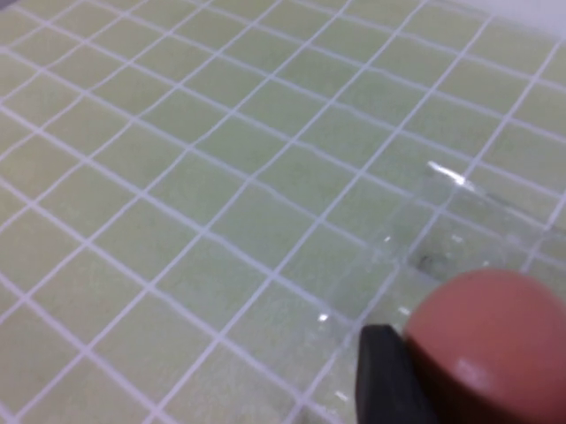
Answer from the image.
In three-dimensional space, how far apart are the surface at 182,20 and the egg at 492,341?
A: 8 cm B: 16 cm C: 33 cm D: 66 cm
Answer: C
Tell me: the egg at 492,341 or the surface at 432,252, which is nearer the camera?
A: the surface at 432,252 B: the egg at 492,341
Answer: B
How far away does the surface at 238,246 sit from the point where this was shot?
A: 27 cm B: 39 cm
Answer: A
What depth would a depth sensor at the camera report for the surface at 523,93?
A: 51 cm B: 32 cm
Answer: B
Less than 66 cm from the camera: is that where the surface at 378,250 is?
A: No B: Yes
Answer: B
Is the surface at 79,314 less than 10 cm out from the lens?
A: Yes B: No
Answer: B
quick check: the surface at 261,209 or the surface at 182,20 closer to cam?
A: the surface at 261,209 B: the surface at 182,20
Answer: A
